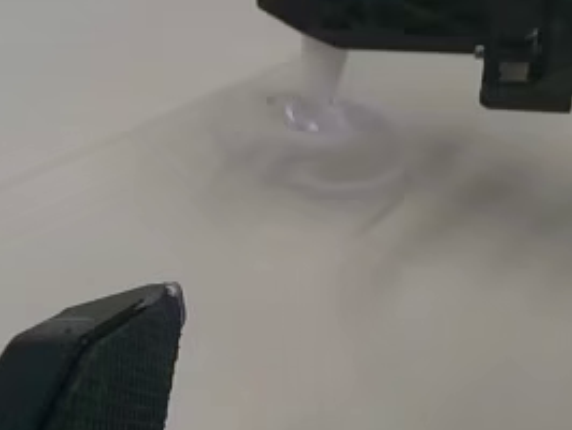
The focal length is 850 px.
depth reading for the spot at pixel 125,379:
8cm.
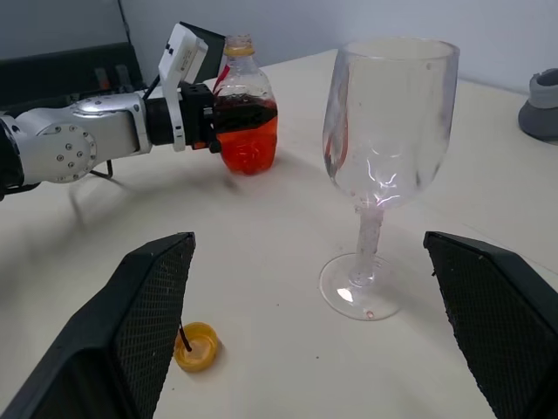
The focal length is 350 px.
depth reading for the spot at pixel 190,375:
22cm.
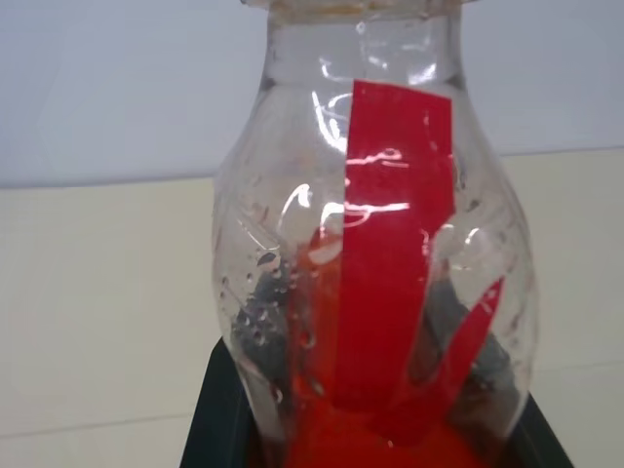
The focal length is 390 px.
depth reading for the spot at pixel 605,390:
22cm.
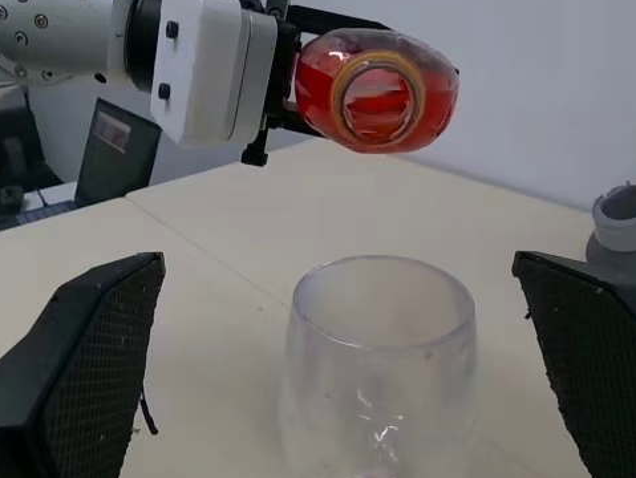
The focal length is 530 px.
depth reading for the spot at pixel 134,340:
8cm.
